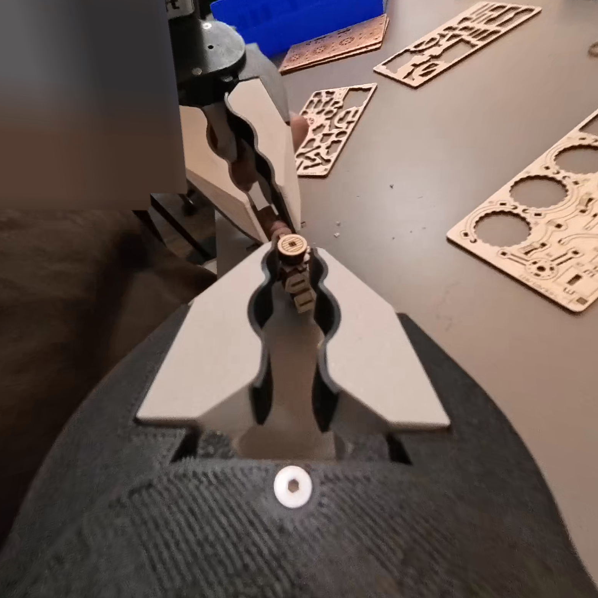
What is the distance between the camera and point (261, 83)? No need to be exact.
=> 17 centimeters
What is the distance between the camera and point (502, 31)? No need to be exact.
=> 33 centimeters
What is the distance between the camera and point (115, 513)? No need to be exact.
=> 5 centimeters
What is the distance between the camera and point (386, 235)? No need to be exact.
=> 25 centimeters
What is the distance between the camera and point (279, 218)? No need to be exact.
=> 16 centimeters
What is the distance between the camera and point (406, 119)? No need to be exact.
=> 31 centimeters
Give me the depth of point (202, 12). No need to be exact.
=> 76 centimeters
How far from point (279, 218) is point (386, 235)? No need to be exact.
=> 12 centimeters
